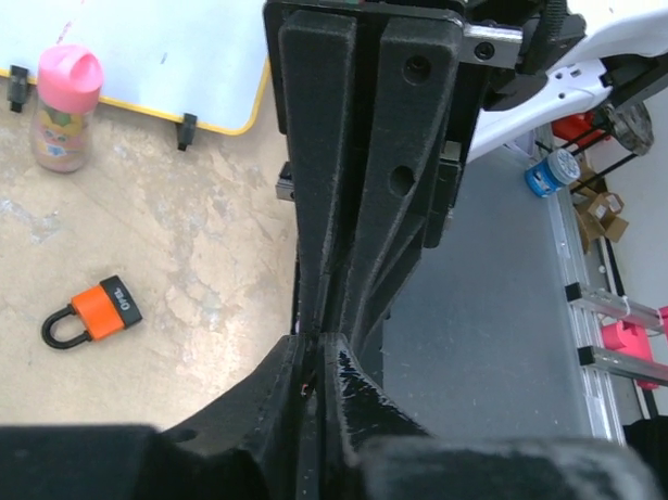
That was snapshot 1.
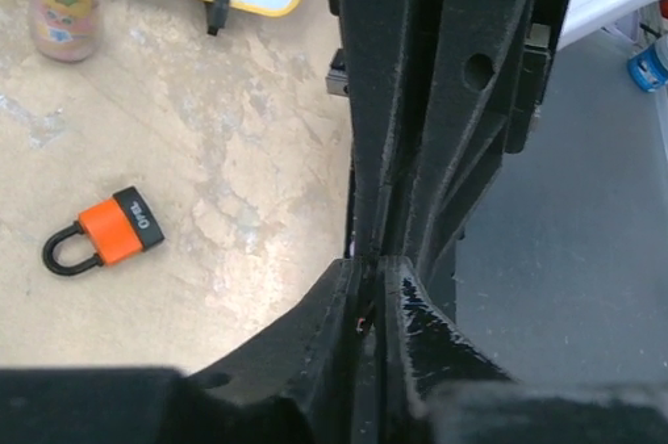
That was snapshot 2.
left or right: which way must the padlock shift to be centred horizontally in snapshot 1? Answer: right
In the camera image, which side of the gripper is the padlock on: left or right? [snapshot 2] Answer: left
